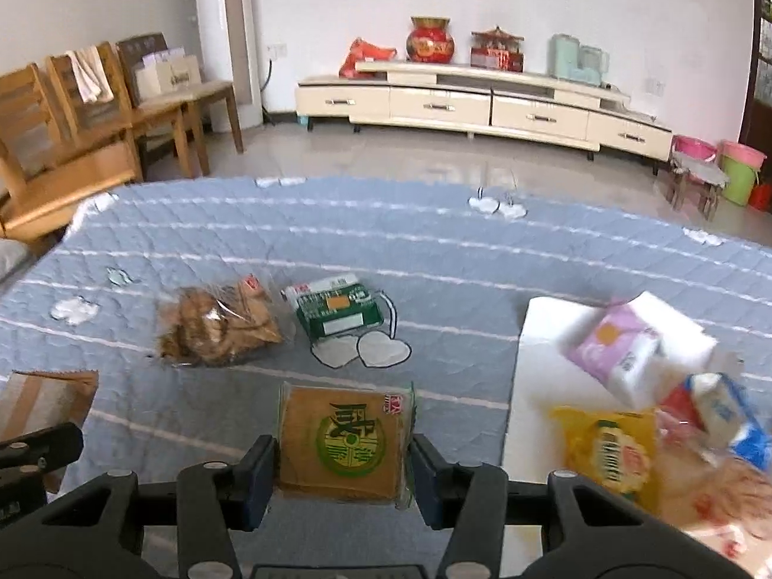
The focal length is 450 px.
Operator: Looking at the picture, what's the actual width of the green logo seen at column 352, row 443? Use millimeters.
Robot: approximately 19 millimeters
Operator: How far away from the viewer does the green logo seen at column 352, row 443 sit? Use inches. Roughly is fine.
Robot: approximately 5 inches
